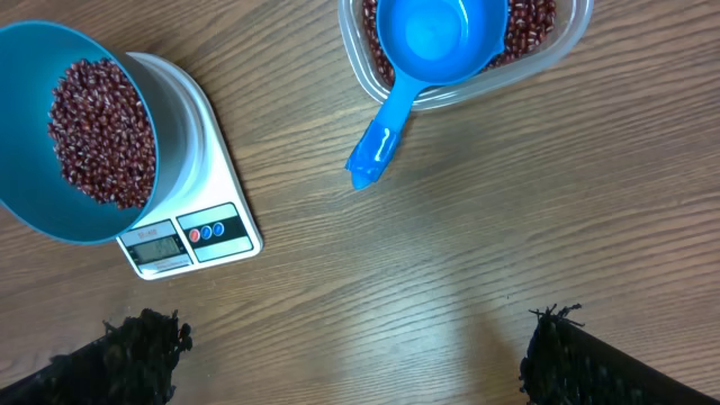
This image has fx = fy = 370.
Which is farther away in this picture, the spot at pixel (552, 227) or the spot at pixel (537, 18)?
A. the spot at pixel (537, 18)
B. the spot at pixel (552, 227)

B

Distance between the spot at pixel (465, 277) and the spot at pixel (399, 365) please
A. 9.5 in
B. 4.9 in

B

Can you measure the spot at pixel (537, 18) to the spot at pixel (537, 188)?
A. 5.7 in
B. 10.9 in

A

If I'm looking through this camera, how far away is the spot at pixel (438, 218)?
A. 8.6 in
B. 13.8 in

B

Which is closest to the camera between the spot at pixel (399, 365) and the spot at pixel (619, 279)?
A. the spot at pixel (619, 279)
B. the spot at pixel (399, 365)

A

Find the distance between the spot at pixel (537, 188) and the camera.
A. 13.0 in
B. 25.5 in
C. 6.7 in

A

